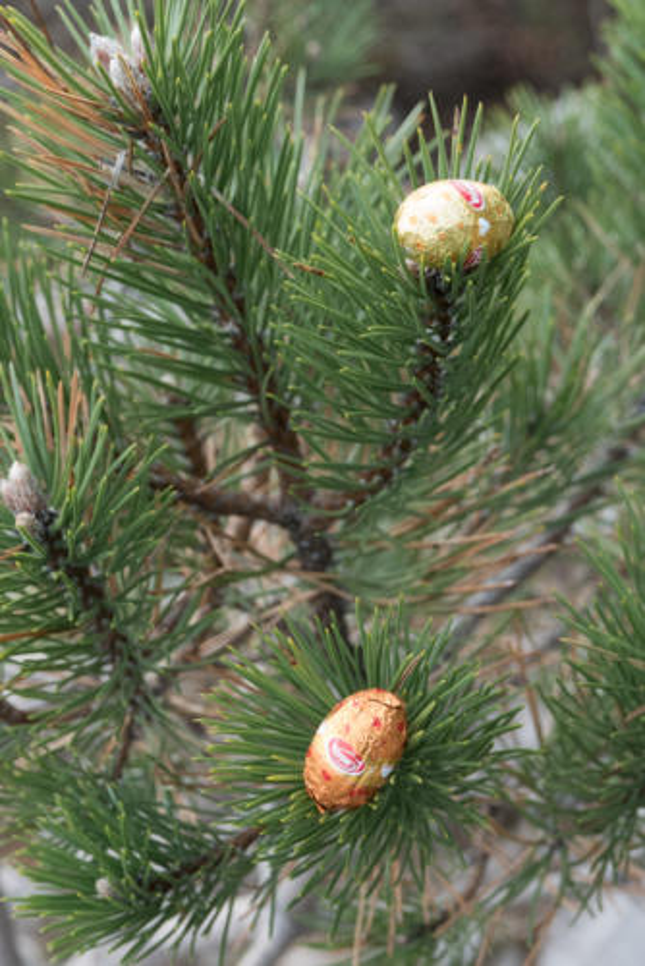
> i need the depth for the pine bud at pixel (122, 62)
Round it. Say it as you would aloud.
Thirty-seven centimetres.
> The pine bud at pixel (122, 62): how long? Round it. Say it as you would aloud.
Two centimetres.
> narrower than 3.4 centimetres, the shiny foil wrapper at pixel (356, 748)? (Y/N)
Y.
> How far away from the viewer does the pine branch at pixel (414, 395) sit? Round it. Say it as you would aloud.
Forty-two centimetres.
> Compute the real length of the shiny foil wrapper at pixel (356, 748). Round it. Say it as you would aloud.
Four centimetres.
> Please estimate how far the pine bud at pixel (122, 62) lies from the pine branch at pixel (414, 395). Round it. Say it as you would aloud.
Fourteen centimetres.
